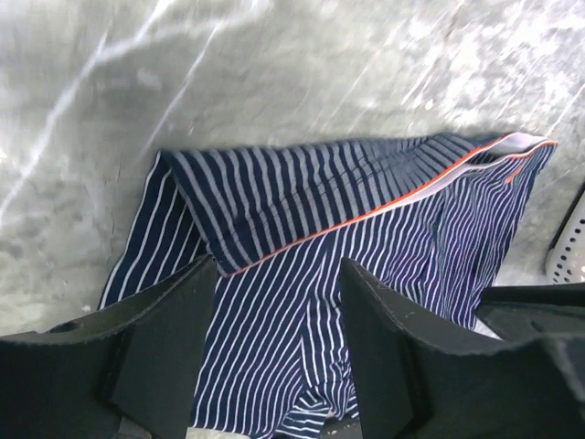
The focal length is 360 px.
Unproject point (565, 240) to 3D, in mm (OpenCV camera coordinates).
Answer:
(306, 20, 395)

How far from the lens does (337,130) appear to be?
183 millimetres

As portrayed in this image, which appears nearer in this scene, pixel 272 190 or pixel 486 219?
pixel 272 190

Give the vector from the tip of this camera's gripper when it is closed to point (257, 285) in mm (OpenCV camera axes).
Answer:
(-12, 16, 42)

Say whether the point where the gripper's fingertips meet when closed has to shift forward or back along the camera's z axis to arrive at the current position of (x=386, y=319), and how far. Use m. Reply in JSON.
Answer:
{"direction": "back", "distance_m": 0.066}

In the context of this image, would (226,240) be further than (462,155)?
No

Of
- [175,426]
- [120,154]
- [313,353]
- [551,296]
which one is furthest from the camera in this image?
[551,296]

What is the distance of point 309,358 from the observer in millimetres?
237

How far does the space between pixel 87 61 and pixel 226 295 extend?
0.389 feet

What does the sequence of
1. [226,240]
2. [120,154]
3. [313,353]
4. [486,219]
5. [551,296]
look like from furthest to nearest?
[486,219]
[551,296]
[313,353]
[226,240]
[120,154]

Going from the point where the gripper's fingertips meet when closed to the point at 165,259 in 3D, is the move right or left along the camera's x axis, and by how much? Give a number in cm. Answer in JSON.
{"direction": "left", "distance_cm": 4.9}

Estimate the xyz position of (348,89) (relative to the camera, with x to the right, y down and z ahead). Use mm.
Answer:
(29, -66, 177)

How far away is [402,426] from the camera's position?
0.232 ft

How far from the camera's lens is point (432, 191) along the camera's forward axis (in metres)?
0.20

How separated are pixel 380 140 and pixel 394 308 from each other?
0.13 m

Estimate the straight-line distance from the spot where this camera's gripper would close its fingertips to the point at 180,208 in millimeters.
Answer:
47

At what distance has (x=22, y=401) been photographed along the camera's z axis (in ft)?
0.16

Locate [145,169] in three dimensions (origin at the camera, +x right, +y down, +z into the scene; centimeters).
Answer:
(-5.8, -2.1, 14.2)

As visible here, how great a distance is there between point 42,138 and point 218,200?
2.57 inches

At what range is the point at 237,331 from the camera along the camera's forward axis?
197 millimetres

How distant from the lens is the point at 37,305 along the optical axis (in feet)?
0.46

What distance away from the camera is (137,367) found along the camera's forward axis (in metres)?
0.07

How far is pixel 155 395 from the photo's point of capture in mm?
85

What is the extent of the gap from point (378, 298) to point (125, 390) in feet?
0.21

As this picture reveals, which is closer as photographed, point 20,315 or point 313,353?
point 20,315

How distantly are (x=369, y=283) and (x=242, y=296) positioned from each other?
96 mm

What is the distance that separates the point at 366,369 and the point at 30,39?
0.14 metres
